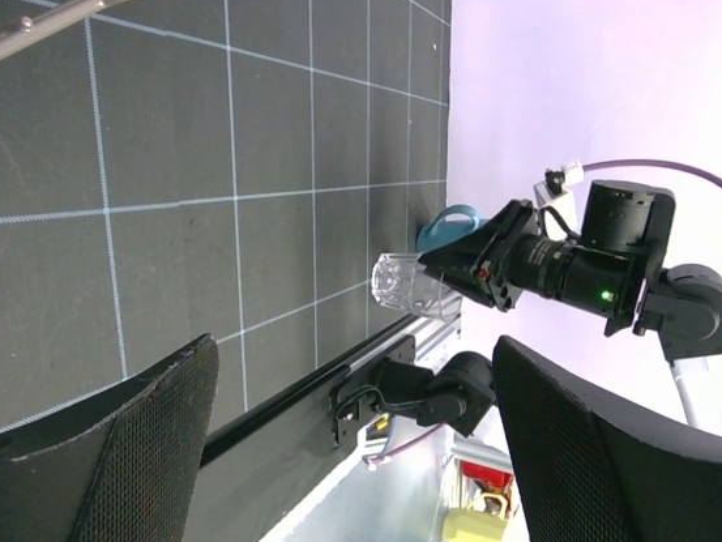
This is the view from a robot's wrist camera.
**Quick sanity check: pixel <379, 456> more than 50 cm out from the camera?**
yes

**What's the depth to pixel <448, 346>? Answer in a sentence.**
It's about 86.2 cm away.

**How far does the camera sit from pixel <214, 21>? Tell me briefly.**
Depth: 36.1 cm.

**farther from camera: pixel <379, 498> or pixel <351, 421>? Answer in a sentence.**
Pixel <379, 498> is more distant.

